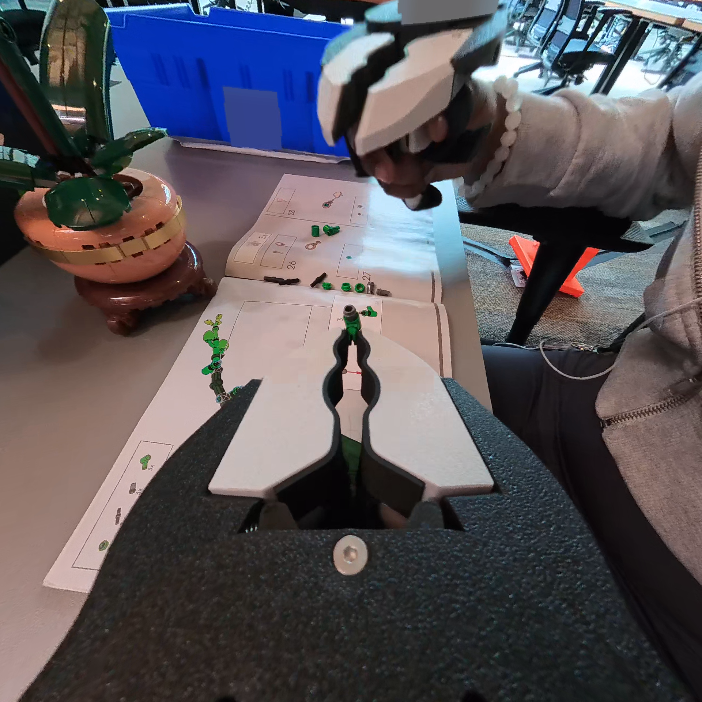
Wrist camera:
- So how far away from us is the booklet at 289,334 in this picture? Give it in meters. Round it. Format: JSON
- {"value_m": 0.21}
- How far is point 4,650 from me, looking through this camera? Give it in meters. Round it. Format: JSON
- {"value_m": 0.11}
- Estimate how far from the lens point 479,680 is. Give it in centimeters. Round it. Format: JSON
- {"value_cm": 4}
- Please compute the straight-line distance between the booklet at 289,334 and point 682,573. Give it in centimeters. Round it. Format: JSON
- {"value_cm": 30}
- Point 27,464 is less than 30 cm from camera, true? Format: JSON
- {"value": true}
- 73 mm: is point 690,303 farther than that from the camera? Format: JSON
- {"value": true}
